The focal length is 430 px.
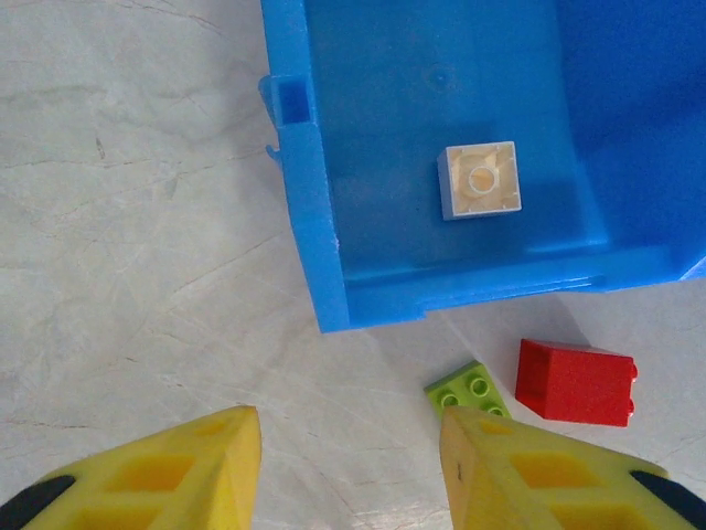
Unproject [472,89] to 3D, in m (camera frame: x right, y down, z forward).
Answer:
(0.065, -0.090, 0.221)

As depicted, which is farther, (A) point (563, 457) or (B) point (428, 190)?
(B) point (428, 190)

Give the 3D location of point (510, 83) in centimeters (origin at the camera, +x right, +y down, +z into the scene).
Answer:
(8.4, -9.4, 22.1)

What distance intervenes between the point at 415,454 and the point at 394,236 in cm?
11.1

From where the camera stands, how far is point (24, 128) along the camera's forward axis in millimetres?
217

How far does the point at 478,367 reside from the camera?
212 millimetres

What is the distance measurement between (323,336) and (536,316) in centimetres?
11.0

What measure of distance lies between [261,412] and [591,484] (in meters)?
0.179

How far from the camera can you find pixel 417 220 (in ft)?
0.716

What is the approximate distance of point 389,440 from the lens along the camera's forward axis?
21.9cm

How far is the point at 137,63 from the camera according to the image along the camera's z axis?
0.718ft

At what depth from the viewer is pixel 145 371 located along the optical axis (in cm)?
21.6

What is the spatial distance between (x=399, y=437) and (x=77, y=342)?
0.169m

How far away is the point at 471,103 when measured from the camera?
0.723 feet

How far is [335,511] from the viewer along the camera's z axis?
0.217 m

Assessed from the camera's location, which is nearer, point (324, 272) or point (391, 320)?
point (324, 272)

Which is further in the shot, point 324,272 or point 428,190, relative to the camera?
point 428,190

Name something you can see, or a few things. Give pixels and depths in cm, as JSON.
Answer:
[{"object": "cream square brick", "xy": [480, 182], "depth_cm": 19.7}]
